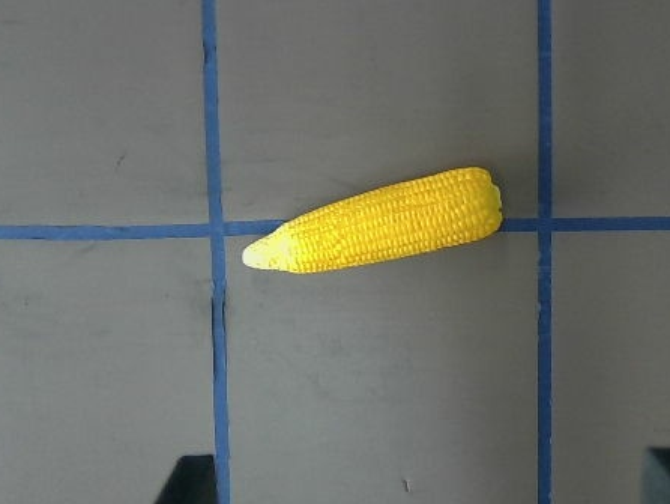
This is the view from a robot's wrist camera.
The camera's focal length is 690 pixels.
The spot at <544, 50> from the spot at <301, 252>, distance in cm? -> roughly 22.5 centimeters
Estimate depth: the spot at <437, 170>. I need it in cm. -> That's 50.1 centimeters.
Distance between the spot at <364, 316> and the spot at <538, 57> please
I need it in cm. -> Around 22.6 centimeters, point to point.
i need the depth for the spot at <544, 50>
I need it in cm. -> Looks like 48.3 centimeters.
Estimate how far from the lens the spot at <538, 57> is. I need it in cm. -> About 48.4 centimeters from the camera.
